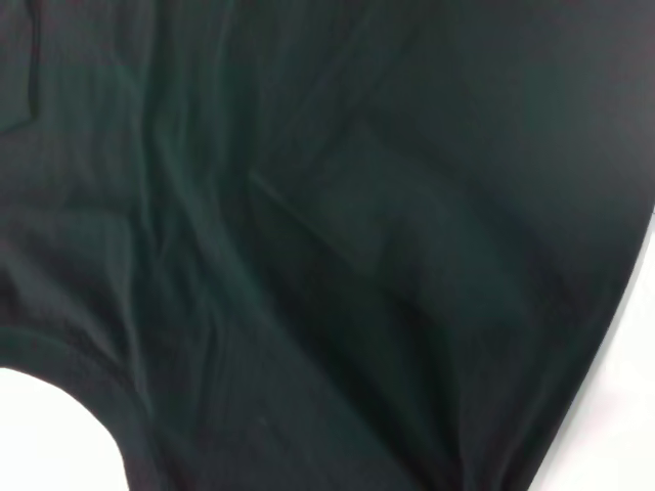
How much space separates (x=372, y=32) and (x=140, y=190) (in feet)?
0.43

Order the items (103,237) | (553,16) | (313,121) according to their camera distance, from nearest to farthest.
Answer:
(553,16) → (313,121) → (103,237)

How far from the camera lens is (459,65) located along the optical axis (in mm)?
234

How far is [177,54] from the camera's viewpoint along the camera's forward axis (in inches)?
11.97

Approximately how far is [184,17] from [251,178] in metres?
0.09

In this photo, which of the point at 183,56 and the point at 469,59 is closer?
the point at 469,59

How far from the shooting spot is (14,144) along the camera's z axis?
0.36 metres

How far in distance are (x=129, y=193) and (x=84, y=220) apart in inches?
1.39

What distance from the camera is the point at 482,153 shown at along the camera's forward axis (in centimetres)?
22.6

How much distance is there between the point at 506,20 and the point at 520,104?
0.107ft

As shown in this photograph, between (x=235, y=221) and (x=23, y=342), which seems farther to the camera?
(x=23, y=342)

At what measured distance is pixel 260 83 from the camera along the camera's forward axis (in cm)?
28.0

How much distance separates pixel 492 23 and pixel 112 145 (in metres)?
0.20

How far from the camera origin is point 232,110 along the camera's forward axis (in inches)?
11.11

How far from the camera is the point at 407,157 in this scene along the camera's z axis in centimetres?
24.1

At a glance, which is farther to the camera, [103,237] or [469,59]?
[103,237]

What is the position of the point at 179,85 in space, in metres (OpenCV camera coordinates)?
(-0.075, -0.078, 0.301)

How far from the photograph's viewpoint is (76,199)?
0.33 m

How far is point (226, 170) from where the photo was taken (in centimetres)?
27.8

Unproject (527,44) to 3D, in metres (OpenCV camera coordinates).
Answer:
(0.068, -0.072, 0.221)

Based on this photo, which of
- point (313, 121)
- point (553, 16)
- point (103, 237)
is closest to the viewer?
point (553, 16)

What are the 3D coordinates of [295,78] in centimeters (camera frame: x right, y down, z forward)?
(-1.7, -7.4, 27.2)

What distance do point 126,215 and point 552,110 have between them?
20.0 cm
